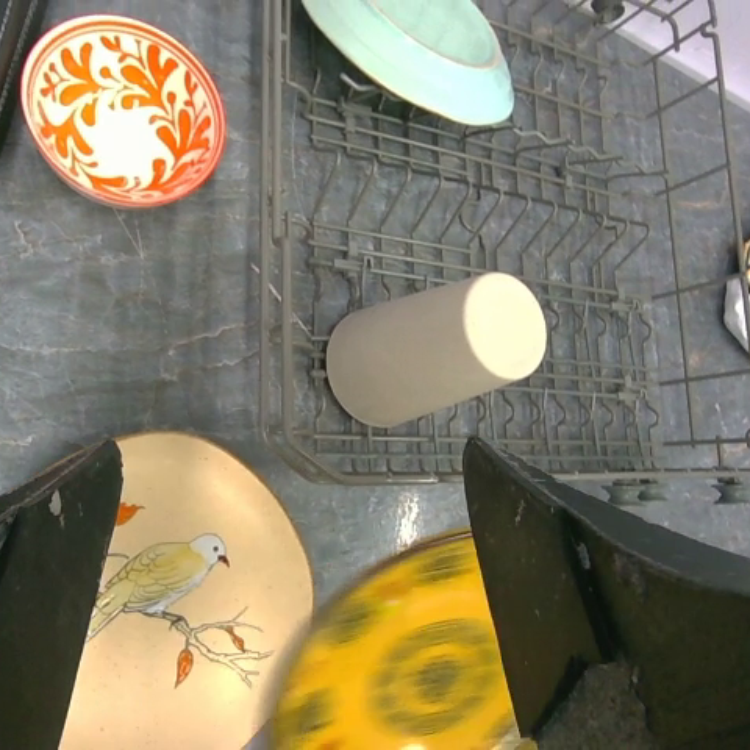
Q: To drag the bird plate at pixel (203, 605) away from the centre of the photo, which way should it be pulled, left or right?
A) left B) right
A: A) left
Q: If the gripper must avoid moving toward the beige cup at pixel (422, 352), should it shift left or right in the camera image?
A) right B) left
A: B) left
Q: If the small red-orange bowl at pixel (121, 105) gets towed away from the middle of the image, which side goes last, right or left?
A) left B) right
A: B) right
